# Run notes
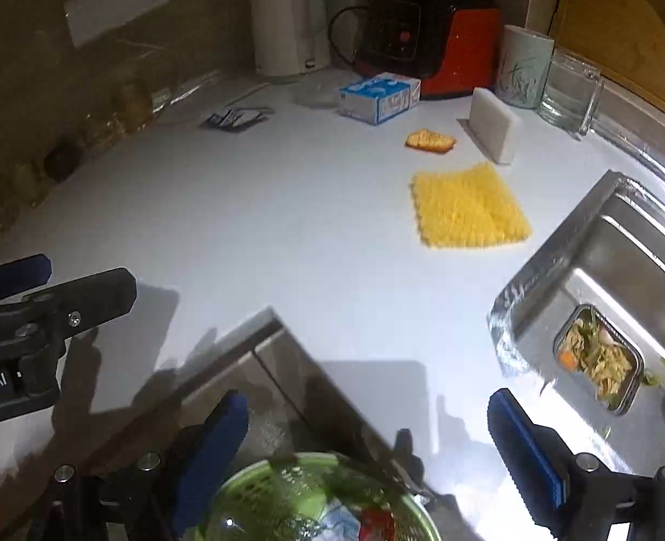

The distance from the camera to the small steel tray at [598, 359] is 378 mm.
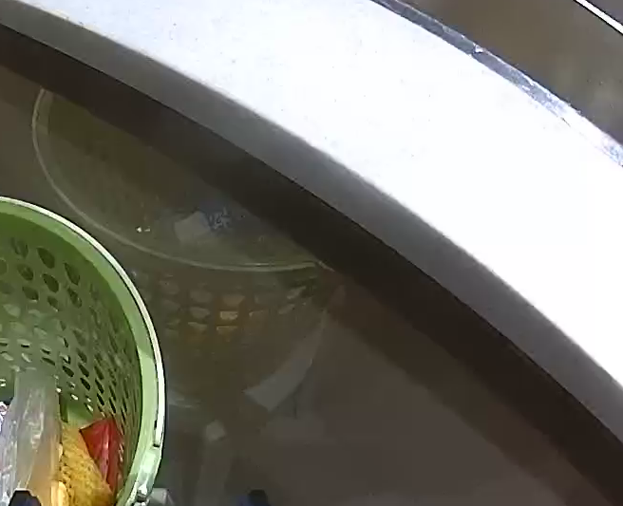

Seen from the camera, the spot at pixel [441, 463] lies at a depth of 242 mm.
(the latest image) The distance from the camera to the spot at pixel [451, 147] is 178 mm.
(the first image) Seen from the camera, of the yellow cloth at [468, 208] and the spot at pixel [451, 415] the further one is the yellow cloth at [468, 208].
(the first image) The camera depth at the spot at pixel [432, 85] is 429 mm.
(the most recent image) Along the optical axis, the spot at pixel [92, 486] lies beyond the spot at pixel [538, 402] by 203 mm.
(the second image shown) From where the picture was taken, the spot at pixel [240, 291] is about 261 mm away.
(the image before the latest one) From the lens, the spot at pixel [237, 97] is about 523 mm away.
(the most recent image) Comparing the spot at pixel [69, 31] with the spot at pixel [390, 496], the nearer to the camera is the spot at pixel [69, 31].
